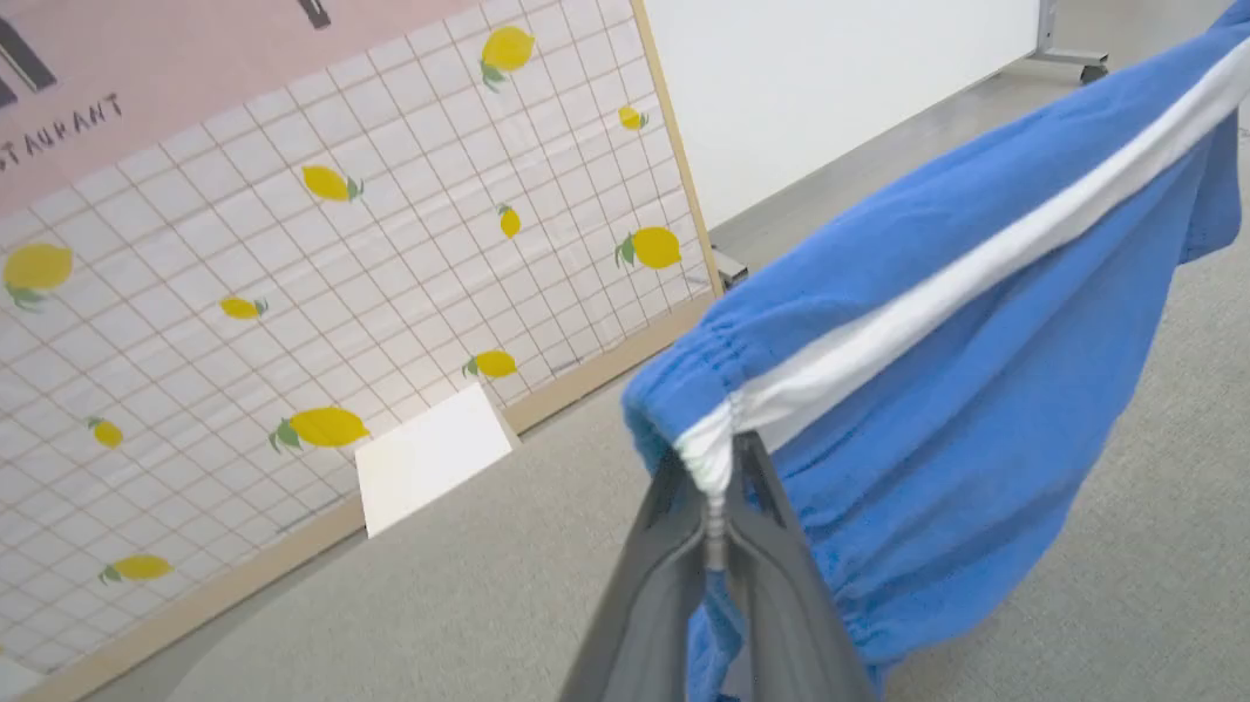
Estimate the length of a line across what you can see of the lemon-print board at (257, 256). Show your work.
Real size ≈ 48.1 cm
Endpoints: (188, 118), (354, 451)
Size in the image = √((354 - 188)² + (451 - 118)²) = 372 px
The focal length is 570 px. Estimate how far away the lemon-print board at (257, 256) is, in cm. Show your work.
Distance = focal length × real size / size in the image = 570 × 48.1 / 372 = 73.7 cm
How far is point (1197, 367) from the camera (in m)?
0.364
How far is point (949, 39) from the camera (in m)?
1.328
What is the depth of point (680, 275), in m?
1.041
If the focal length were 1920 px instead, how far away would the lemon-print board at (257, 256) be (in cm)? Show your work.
Distance = focal length × real size / size in the image = 1920 × 48.1 / 372 = 248.3 cm
